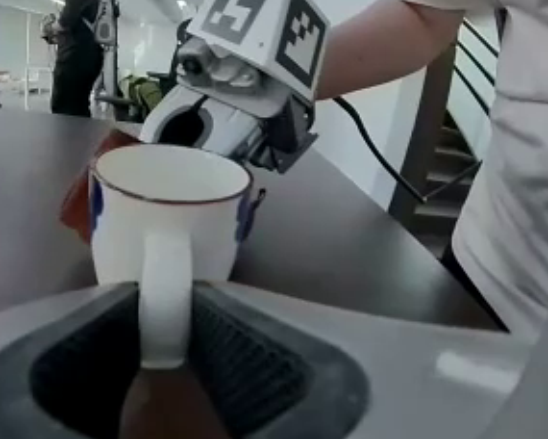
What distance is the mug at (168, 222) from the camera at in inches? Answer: 4.6 inches
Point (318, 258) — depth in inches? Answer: 10.6 inches
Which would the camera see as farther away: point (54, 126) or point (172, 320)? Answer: point (54, 126)
